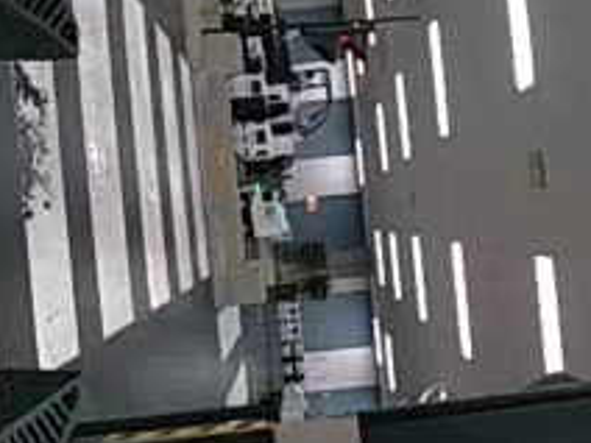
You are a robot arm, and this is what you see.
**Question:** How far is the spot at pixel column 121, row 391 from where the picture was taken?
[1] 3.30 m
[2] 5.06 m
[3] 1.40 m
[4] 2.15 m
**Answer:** [1] 3.30 m

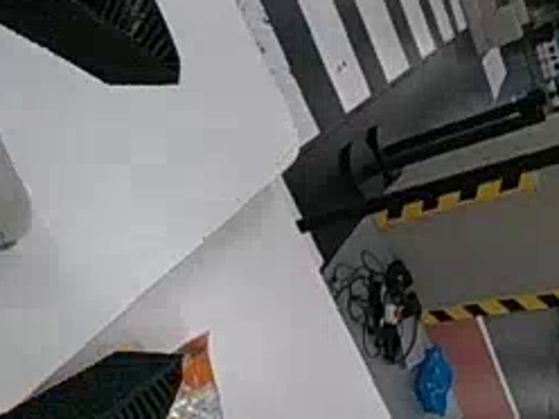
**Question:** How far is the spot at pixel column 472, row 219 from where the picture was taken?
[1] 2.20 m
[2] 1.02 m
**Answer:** [1] 2.20 m

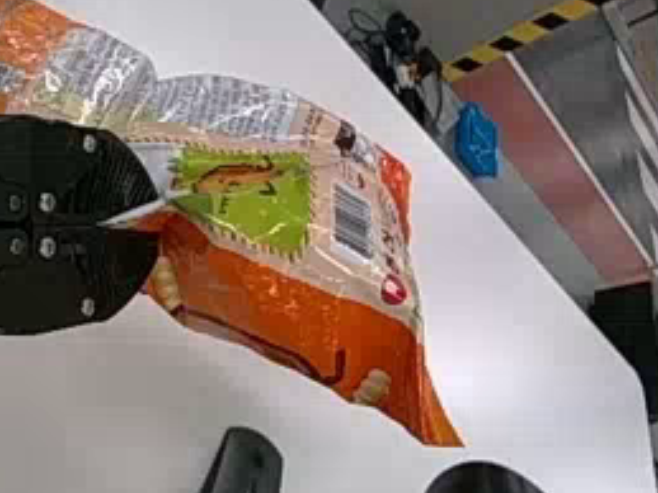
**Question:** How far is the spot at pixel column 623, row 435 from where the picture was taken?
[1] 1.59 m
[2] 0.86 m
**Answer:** [2] 0.86 m

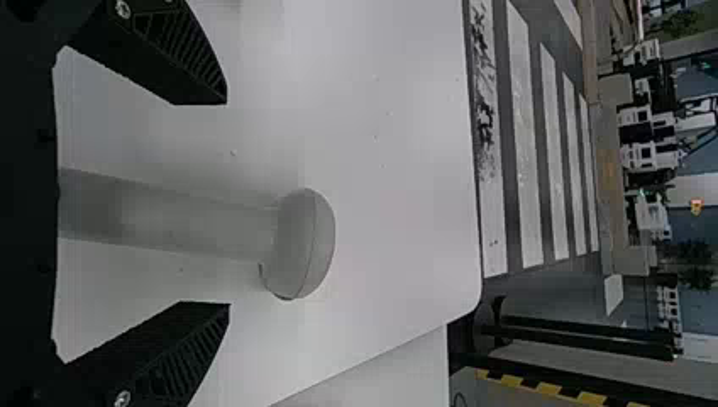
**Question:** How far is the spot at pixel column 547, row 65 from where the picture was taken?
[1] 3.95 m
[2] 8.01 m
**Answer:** [1] 3.95 m

